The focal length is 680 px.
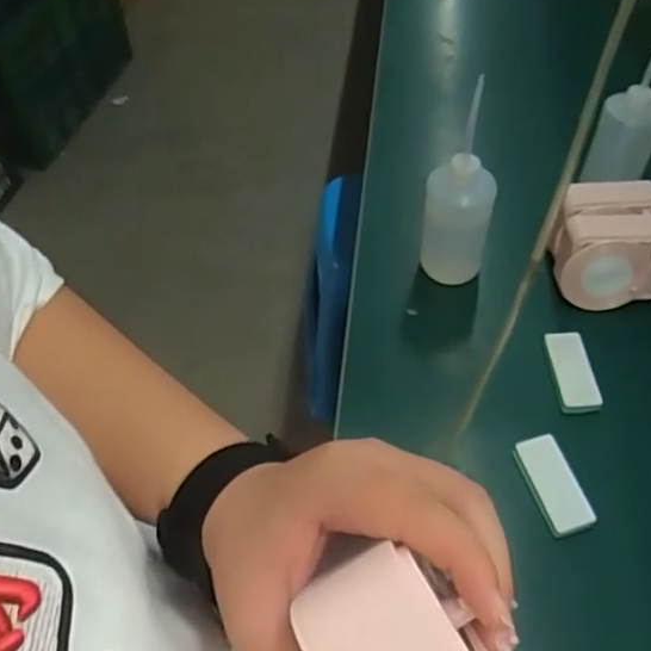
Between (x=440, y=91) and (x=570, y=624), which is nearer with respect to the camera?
(x=570, y=624)

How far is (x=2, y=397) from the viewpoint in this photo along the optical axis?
0.233m

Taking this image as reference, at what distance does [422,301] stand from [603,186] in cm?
25.4

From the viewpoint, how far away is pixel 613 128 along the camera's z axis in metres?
0.767

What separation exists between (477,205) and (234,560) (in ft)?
1.662

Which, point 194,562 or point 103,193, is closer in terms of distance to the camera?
point 194,562

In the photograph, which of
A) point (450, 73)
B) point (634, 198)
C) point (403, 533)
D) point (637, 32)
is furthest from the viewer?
point (637, 32)

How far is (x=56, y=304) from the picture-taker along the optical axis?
0.384 meters

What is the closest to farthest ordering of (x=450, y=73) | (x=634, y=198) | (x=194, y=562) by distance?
(x=194, y=562) → (x=634, y=198) → (x=450, y=73)

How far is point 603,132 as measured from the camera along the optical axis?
0.783 metres

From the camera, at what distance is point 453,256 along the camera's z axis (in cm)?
77.6

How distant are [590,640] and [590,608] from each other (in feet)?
0.089

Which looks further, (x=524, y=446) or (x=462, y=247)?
(x=462, y=247)

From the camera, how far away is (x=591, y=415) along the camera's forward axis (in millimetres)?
707

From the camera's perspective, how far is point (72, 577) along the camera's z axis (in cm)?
21.5

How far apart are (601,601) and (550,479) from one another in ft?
0.423

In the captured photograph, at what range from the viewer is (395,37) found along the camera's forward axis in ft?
3.654

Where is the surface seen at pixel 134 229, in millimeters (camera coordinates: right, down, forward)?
(-571, -295, 2084)

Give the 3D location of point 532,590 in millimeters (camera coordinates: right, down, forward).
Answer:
(205, 257, 684)

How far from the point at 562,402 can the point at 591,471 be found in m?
0.074

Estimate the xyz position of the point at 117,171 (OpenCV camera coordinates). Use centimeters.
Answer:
(-61.4, -46.5, 204.3)

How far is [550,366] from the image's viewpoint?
0.735 metres

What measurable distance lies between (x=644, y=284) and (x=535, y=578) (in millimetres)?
333
